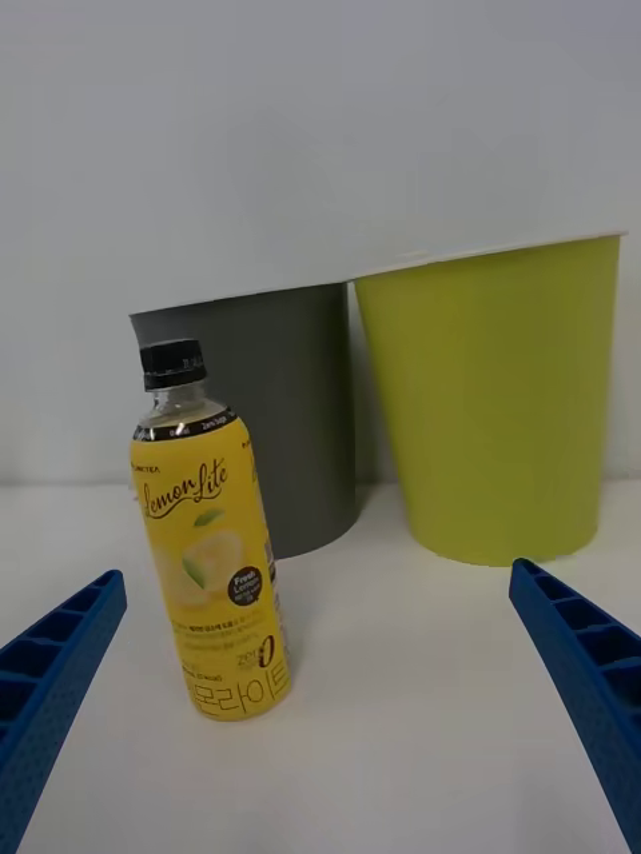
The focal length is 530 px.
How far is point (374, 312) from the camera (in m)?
0.391
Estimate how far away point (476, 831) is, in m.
0.210
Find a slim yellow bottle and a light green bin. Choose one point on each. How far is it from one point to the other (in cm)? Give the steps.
Slim yellow bottle: pixel (194, 475), depth ≈ 25.0 cm
Light green bin: pixel (494, 402), depth ≈ 35.5 cm
Difference across the image ≈ 18.3 cm
Depth difference = 35.5 - 25.0 = 10.5 cm
Distance = √(difference across the image² + depth difference²) = √(18.3² + 10.5²) = 21.1 cm
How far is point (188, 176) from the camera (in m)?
0.561
